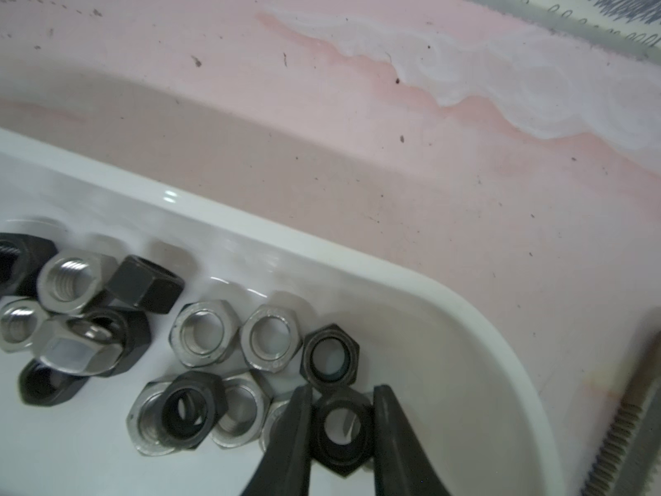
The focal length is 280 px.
Q: Depth comparison between the point at x=148, y=82 and the matte black hexagonal nut at x=336, y=456: which is farther?
1) the point at x=148, y=82
2) the matte black hexagonal nut at x=336, y=456
A: 1)
Q: Judging from the image, how far is the matte black hexagonal nut at x=336, y=456 from the nuts at x=204, y=335?
1) 2.8 in
2) 1.6 in
A: 1)
Q: Estimate the depth separation of the point at x=134, y=122 relative to the point at x=173, y=418.
1) 2.5 in
2) 1.4 in
A: 2)
Q: What depth does the camera see the nuts at x=204, y=335 at?
1) 4.8 in
2) 2.4 in
A: 1)
